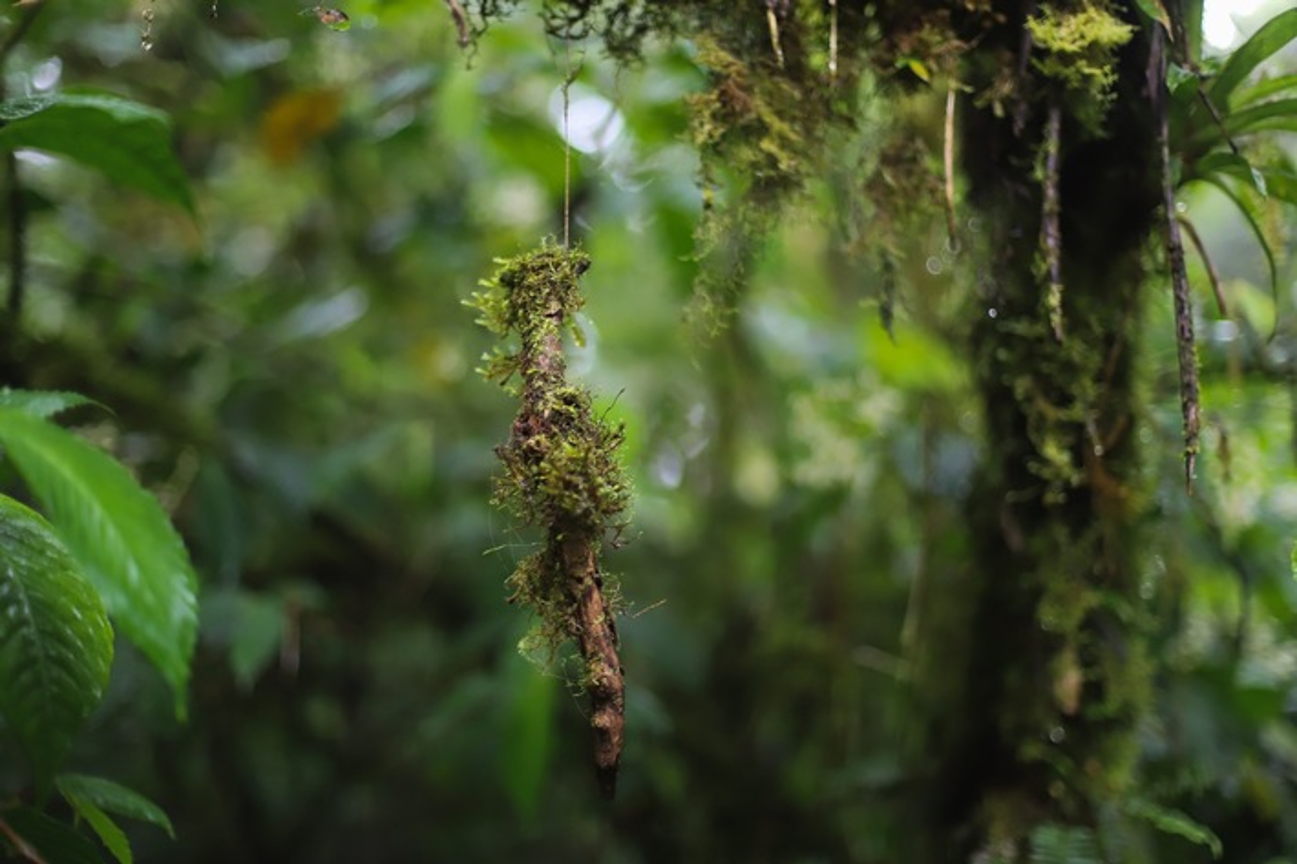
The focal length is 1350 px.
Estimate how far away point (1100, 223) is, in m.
0.734
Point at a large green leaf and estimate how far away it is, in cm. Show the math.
Location: (114, 799)
Edge pixels: (57, 779), (174, 830)
Apparent size = sqrt((174 - 57)^2 + (830 - 779)^2) = 128 px
Real size: about 5.8 cm
Depth = focal length * real size / apparent size = 1350 * 5.8 / 128 = 61.2 cm
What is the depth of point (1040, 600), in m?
0.780
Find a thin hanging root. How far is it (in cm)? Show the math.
Location: (1177, 269)
Edge pixels: (1155, 28), (1191, 492)
Apparent size = sqrt((1191 - 1155)^2 + (492 - 28)^2) = 465 px
Real size: about 21.2 cm
Depth = focal length * real size / apparent size = 1350 * 21.2 / 465 = 61.5 cm
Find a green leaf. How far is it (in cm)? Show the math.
Location: (1252, 227)
Edge pixels: (1217, 174), (1277, 320)
Apparent size = sqrt((1277 - 1217)^2 + (320 - 174)^2) = 158 px
Real size: about 7.8 cm
Depth = focal length * real size / apparent size = 1350 * 7.8 / 158 = 66.6 cm
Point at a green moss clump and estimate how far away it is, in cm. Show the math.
Location: (552, 437)
Edge pixels: (534, 251), (574, 634)
Apparent size = sqrt((574 - 534)^2 + (634 - 251)^2) = 385 px
Real size: about 17.1 cm
Depth = focal length * real size / apparent size = 1350 * 17.1 / 385 = 60.0 cm
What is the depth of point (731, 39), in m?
0.712
